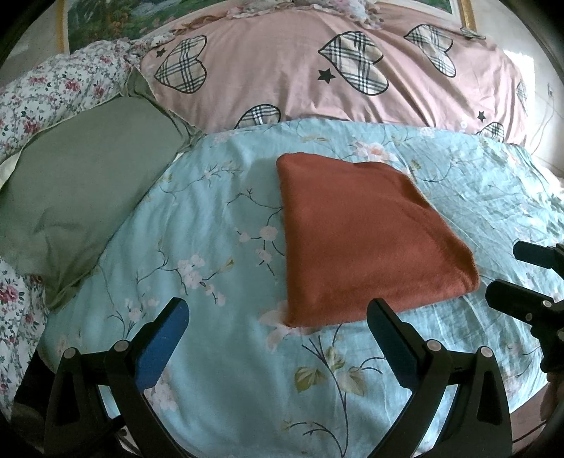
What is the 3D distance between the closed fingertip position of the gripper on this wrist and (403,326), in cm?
7.6

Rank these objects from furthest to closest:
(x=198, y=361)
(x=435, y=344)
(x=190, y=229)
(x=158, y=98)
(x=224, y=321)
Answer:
(x=158, y=98)
(x=190, y=229)
(x=224, y=321)
(x=198, y=361)
(x=435, y=344)

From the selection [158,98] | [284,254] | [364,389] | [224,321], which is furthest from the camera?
[158,98]

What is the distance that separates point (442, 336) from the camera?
0.171m

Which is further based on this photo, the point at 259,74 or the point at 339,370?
the point at 259,74

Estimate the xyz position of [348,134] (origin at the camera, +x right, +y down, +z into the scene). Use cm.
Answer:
(18.3, -26.4, 49.7)

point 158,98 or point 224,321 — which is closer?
point 224,321

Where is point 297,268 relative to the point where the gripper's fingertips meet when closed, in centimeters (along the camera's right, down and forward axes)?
(2.1, -0.1, 10.0)

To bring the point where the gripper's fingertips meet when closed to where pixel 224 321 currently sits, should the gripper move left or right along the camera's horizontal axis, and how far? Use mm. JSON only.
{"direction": "left", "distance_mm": 60}

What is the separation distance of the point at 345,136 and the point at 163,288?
1.699 ft

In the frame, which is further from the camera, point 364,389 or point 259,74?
point 259,74

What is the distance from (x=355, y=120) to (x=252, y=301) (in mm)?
572

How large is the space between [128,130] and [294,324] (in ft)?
1.806

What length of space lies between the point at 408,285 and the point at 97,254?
50.8cm

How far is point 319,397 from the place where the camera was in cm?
15.5

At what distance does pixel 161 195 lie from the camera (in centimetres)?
43.6

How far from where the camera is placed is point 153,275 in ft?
0.920

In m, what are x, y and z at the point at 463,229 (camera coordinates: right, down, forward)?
(0.311, -0.011, 0.267)

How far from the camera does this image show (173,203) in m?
0.409

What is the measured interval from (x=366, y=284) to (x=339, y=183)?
176 millimetres

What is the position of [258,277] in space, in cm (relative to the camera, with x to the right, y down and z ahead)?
(-2.3, 5.1, 26.5)

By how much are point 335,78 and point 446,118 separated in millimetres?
385

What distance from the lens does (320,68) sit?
44.0 centimetres

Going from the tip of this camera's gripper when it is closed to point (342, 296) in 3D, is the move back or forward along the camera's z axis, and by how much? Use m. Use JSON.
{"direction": "forward", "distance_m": 0.074}

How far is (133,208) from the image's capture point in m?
0.401

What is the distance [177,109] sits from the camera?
21.92 inches

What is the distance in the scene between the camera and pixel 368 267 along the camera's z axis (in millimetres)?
220
